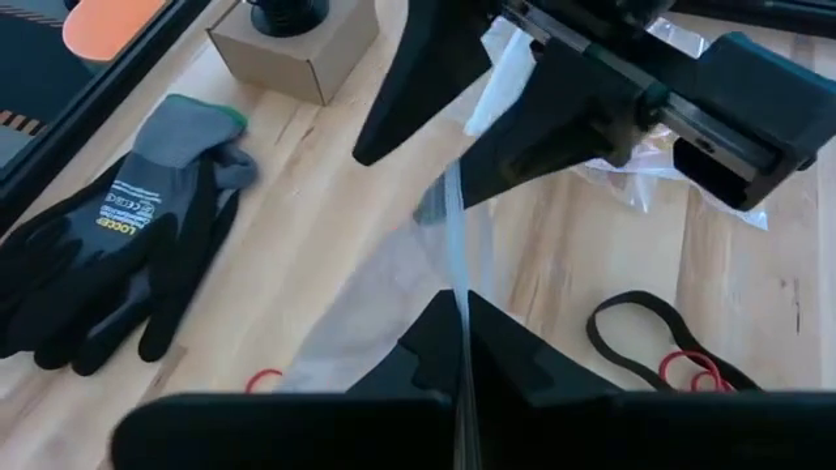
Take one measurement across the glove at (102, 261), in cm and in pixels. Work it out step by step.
Actual span ≈ 22.2 cm
Opposite edges: (48, 368), (187, 99)
Span in pixels = sqrt((187 - 48)^2 + (368 - 99)^2) = 303 px
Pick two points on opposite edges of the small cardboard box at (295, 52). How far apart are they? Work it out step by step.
Actual span ≈ 12.6 cm
Opposite edges: (220, 52), (363, 52)
Span in pixels = 363 - 220 = 143 px
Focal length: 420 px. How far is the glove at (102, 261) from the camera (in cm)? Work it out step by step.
Distance from the camera = focal length * actual span / span in pixels = 420 * 22.2 / 303 = 30.8 cm
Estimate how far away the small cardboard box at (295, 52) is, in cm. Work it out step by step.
Distance from the camera = focal length * actual span / span in pixels = 420 * 12.6 / 143 = 37.0 cm
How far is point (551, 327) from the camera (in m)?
0.281
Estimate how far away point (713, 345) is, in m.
0.270
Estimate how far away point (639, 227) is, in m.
0.310
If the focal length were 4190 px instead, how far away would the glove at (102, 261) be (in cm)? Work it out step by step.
Distance from the camera = focal length * actual span / span in pixels = 4190 * 22.2 / 303 = 307.0 cm
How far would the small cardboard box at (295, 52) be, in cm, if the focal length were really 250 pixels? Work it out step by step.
Distance from the camera = focal length * actual span / span in pixels = 250 * 12.6 / 143 = 22.0 cm
